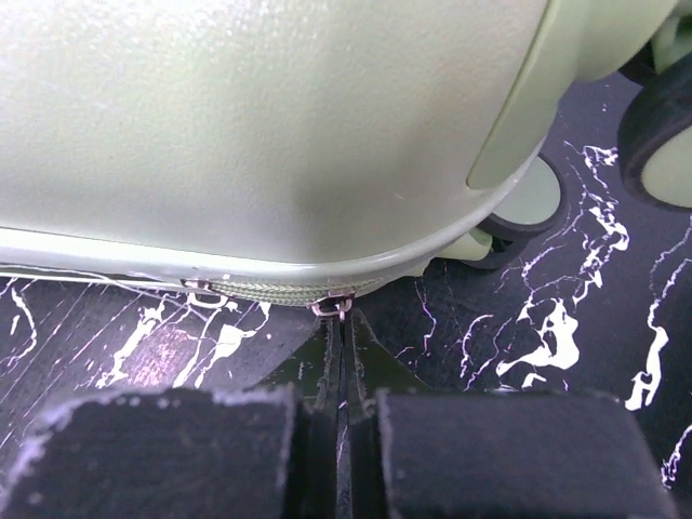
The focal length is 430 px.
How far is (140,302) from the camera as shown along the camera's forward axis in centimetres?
24.4

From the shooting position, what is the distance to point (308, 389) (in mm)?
78

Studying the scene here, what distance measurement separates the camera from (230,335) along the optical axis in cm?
24.1

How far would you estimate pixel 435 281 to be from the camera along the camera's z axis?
250 mm

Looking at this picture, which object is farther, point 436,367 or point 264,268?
point 436,367

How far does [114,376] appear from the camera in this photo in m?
0.235

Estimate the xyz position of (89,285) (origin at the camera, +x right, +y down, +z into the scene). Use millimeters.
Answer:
(-153, 13, 246)

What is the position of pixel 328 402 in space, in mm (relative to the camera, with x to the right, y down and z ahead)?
(-4, 23, 71)

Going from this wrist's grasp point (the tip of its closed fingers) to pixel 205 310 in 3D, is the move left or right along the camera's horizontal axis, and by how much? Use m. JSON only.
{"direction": "left", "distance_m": 0.082}

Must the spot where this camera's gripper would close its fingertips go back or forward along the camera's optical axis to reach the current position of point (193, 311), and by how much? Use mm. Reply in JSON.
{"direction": "forward", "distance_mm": 95}

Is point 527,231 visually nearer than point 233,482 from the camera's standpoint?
No

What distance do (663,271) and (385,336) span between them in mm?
174

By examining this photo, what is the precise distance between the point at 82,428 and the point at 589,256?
0.278 meters

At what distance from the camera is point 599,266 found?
25.4 centimetres

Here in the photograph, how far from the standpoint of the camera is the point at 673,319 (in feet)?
0.808

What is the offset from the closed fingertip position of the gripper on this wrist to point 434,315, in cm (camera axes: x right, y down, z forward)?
(5.0, 1.0, 9.6)

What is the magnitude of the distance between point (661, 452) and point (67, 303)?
344 millimetres

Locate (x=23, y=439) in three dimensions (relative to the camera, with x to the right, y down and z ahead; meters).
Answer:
(-0.177, 0.095, 0.226)

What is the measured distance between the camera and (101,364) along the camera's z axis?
0.236m

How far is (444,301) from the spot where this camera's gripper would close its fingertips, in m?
0.114

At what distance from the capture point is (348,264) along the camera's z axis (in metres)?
0.107

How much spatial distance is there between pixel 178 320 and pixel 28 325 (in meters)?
0.087

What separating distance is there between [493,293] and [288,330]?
0.122m

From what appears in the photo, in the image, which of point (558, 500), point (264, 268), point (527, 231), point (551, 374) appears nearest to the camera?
point (558, 500)

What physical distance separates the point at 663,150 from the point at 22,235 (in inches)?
6.00

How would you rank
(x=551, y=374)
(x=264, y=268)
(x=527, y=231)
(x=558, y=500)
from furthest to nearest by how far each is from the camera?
(x=551, y=374)
(x=527, y=231)
(x=264, y=268)
(x=558, y=500)

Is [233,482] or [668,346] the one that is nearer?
[233,482]
